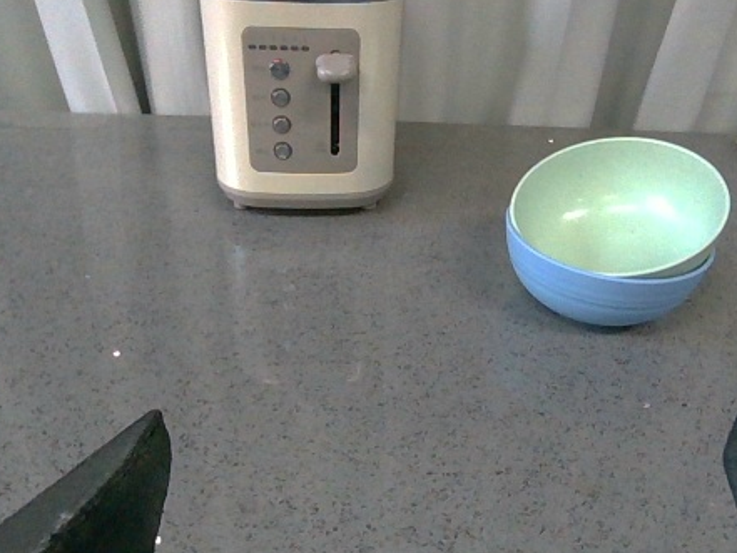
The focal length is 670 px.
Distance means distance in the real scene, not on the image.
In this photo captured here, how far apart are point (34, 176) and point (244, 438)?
0.41 metres

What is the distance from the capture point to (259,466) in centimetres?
32.8

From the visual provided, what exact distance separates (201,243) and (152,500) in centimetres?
44.6

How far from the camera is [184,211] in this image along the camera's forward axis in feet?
1.87

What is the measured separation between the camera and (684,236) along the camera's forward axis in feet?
1.43

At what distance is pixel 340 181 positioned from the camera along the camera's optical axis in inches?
21.17

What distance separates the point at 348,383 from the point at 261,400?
50 millimetres

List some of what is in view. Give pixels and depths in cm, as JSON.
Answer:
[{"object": "cream two-slot toaster", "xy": [299, 81], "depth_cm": 49.3}]

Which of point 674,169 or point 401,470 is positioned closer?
point 401,470

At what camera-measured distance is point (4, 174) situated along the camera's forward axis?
62.6 cm

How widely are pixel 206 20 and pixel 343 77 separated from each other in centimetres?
10.8

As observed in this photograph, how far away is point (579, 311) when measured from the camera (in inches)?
16.62

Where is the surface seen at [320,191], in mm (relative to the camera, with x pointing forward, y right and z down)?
(541, -39, -68)

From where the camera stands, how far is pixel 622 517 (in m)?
0.31

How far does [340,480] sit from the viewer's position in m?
0.32

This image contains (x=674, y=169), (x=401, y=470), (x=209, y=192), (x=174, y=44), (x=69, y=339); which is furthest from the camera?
(x=174, y=44)

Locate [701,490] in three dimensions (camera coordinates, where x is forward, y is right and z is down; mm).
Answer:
(323, 165, 106)

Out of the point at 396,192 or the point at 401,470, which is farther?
the point at 396,192
